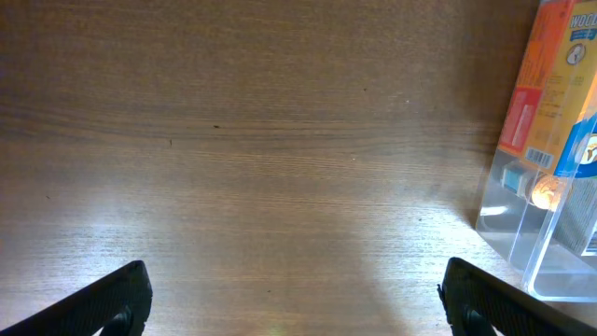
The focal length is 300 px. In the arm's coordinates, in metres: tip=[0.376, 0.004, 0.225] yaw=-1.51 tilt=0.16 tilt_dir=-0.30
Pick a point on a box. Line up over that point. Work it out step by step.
Box: at (537, 214)
Where the gripper would land: (286, 131)
Error right in the image ≈ 0.237 m
Error up in the image ≈ -0.064 m
Image right, in the arm's axes = (cos(yaw), sin(yaw)) = (cos(-1.51), sin(-1.51)) = (0.061, -0.998)
Image up, in the arm's axes = (-sin(yaw), cos(yaw)) = (0.998, 0.061)
Move = error right · image right + error up · image up = 0.237 · (0.061, -0.998) + (-0.064) · (0.998, 0.061) = (-0.049, -0.240) m
Target = tip + move = (0.376, 0.004) + (-0.049, -0.240) = (0.327, -0.236) m
Distance to move = √((-0.049)² + (-0.240)²) = 0.245 m
Lined up to begin with (within 0.02 m)? 0.245 ≥ 0.02, so no
